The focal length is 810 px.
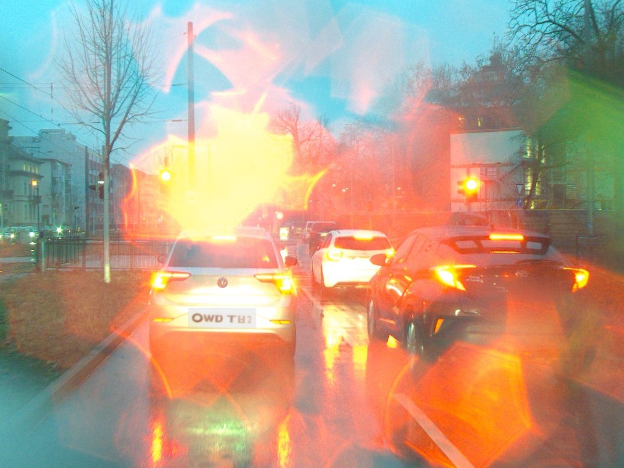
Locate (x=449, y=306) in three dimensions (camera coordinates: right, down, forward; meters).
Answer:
(1.27, 0.64, 7.59)

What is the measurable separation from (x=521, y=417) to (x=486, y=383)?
1.35ft

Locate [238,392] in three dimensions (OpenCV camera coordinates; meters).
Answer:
(-0.79, 1.63, 8.65)

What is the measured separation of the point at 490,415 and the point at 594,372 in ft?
3.47

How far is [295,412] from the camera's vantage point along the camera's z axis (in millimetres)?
8765

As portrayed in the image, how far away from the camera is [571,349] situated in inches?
296

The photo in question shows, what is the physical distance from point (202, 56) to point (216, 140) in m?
3.54

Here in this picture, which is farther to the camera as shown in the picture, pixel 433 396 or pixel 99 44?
pixel 99 44

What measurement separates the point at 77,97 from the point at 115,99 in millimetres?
923

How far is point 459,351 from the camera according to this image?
24.9 feet

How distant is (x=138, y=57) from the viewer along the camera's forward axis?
17.7 m

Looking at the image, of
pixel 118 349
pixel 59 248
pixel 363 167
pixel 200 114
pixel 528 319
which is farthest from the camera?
pixel 200 114

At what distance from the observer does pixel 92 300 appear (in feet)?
47.9

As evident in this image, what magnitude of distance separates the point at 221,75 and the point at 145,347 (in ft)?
89.9

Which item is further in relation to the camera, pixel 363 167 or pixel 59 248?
pixel 59 248

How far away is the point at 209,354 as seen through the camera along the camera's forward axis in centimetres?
867

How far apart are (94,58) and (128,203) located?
1729 cm

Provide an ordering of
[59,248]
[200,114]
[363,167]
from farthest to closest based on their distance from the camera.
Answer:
[200,114] → [59,248] → [363,167]

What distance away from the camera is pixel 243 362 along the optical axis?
8.71 meters

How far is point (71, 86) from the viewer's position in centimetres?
1774

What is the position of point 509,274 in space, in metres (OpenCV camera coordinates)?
(1.81, 0.36, 7.54)

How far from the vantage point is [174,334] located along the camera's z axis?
8.69 meters

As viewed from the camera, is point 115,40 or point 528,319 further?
point 115,40
